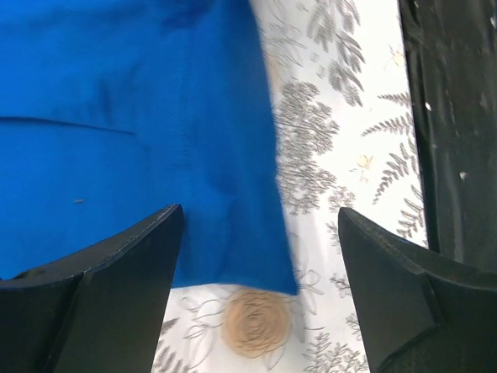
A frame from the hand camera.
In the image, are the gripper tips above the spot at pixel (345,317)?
Yes.
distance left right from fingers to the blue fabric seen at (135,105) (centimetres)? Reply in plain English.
Compared with the fingertips, the blue fabric seen at (135,105) sits off to the side by 7 centimetres to the left.
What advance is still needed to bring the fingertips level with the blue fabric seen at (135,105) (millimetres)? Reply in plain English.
The axial distance from the jaws to the blue fabric seen at (135,105) is 65 millimetres.
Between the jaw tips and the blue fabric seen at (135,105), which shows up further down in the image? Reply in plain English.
The jaw tips are further down in the image.
